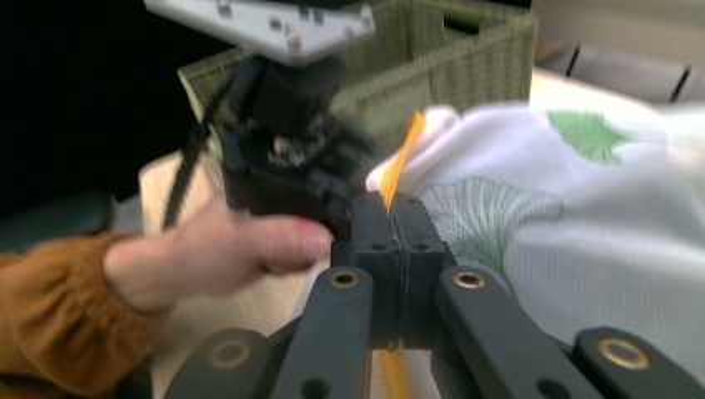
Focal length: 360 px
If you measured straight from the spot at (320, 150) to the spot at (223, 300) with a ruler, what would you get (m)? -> roughly 0.226 meters
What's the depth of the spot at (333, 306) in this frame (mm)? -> It's about 63 millimeters away.
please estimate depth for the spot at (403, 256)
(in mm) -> Its depth is about 82 millimeters.
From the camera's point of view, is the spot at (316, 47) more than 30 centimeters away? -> No.
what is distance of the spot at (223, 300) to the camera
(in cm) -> 33.4 centimeters or so.
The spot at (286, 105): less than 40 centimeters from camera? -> Yes.
